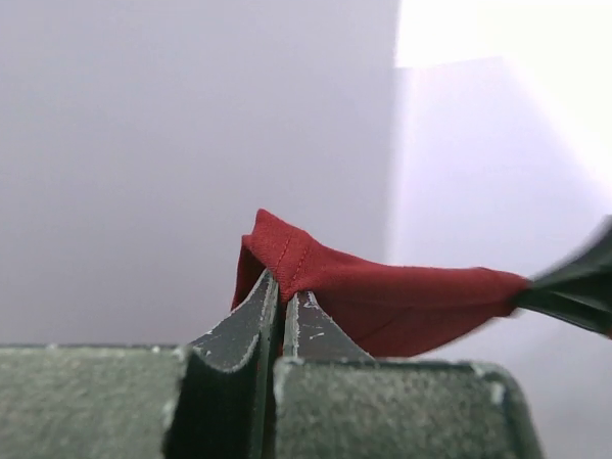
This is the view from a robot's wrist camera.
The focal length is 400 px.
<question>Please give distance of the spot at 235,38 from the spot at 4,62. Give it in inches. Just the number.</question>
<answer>12.4</answer>
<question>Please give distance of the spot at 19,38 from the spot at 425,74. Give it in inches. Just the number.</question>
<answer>30.8</answer>
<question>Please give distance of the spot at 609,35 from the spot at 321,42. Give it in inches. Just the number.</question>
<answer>19.3</answer>
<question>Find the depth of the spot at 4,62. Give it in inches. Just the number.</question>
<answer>17.8</answer>
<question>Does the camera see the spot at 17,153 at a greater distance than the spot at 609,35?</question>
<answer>No</answer>
